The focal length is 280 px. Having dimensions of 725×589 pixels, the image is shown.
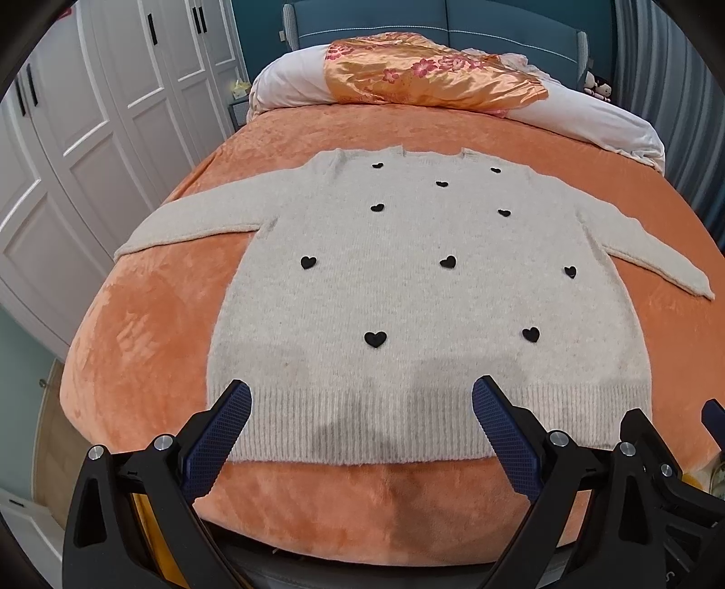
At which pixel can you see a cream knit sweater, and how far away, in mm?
(421, 295), 282 mm

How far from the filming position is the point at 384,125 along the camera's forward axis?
2.004 ft

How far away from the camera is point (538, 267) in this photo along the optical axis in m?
0.292

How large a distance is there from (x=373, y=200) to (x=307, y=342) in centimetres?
23.6

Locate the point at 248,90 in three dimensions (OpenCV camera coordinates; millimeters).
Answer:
(-711, -1339, 1255)

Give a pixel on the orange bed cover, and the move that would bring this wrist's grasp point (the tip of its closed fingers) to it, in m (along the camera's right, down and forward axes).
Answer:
(135, 326), offset (-0.310, -0.007, 0.162)

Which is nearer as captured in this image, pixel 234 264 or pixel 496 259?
pixel 496 259

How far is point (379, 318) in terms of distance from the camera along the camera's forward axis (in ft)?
0.887

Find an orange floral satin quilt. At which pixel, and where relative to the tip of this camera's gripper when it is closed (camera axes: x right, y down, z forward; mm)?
(431,76), offset (210, -742, 505)

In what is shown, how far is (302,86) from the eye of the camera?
0.732 metres

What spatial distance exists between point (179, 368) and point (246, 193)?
0.318 meters

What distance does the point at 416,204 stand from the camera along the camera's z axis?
37.6 centimetres

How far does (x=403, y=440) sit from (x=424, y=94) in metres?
0.937

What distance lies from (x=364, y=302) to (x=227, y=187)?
0.388m

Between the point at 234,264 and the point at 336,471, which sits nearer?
the point at 336,471

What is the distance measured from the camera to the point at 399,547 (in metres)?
0.157

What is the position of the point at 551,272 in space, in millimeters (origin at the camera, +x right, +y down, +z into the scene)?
(228, -42, 286)

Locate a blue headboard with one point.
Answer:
[453,17]

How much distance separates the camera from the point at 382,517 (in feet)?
0.571

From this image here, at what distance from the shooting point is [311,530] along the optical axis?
0.170 metres

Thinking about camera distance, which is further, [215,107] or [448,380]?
[215,107]
